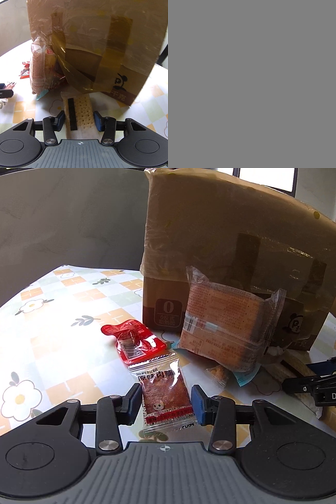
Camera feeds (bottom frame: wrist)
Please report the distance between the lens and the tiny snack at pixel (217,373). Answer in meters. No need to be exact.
Looks like 0.21 m.

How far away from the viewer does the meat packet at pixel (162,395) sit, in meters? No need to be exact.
I'd estimate 0.15 m.

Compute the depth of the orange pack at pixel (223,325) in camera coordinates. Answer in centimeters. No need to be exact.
I'd estimate 19 cm.

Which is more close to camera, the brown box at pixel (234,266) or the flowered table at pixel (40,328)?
That's the brown box.

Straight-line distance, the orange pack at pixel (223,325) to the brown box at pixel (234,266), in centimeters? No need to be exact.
Around 8 cm.

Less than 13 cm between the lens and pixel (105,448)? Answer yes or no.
yes

